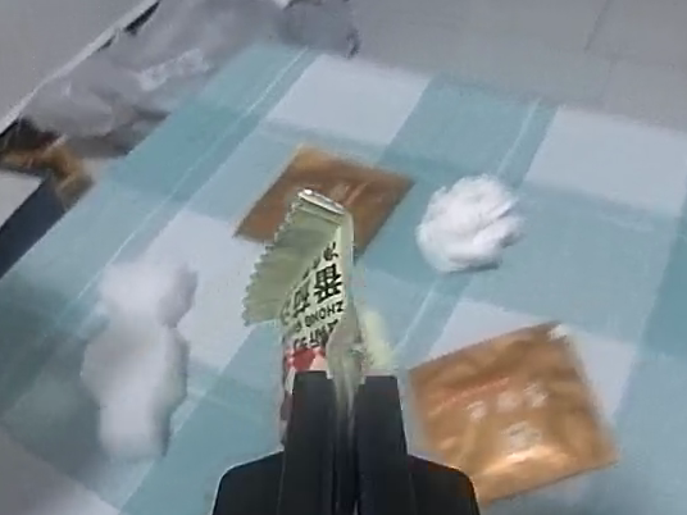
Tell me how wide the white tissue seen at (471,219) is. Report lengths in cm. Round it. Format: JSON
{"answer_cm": 4}

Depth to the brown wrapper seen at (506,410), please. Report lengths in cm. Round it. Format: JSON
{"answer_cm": 27}

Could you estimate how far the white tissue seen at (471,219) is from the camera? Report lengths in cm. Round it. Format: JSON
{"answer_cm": 32}

